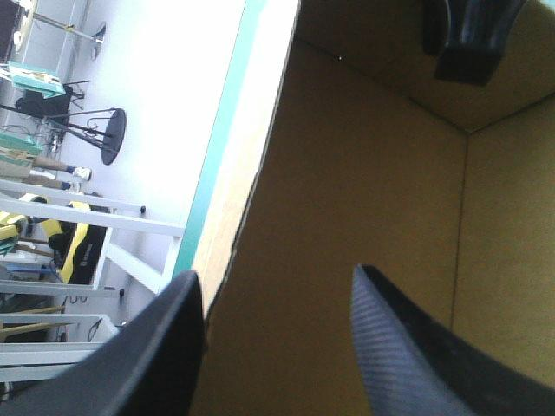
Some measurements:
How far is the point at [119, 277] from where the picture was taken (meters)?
approximately 3.236 m
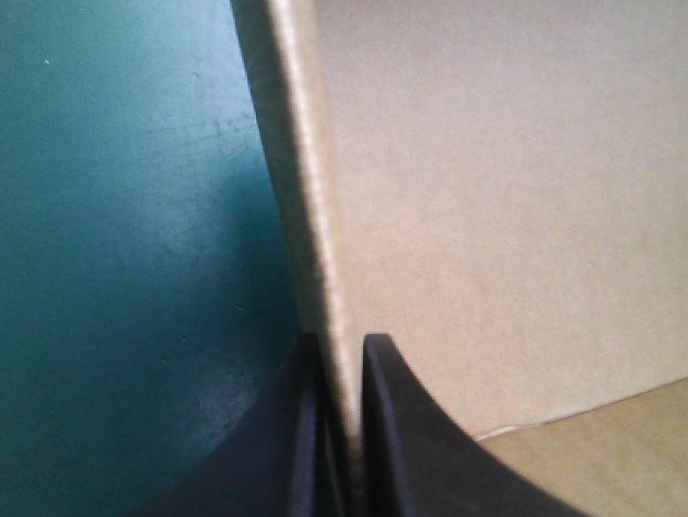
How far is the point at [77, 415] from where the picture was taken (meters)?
approximately 0.256 m
